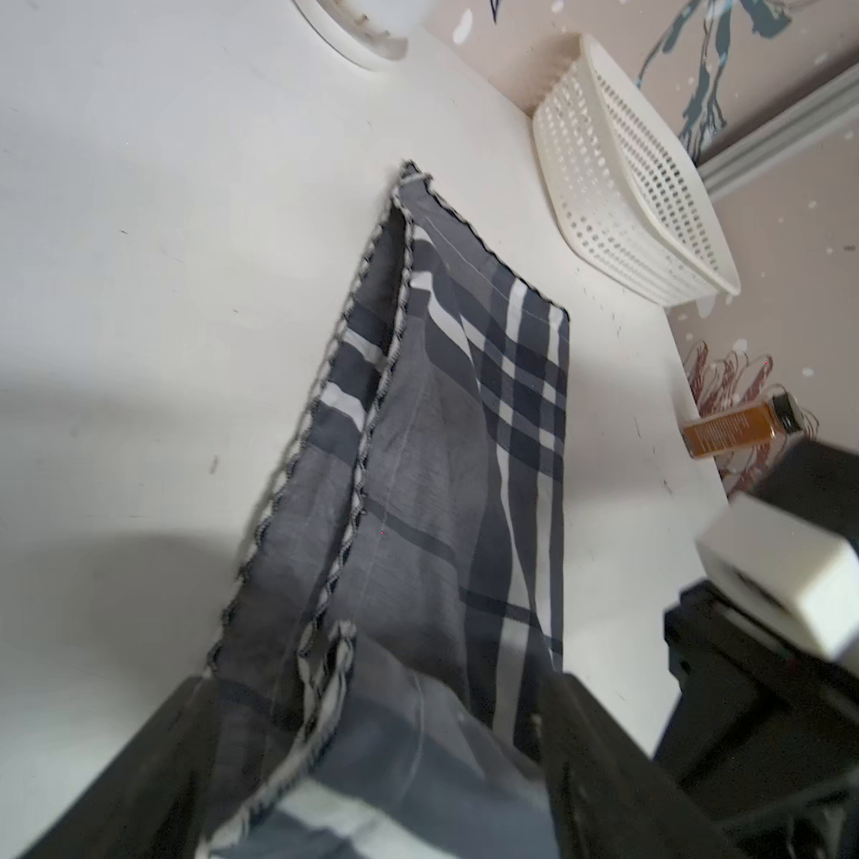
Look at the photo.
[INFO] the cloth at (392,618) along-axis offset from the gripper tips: 10.0 cm
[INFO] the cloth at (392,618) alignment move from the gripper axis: 0.4 cm to the right; 9.1 cm down
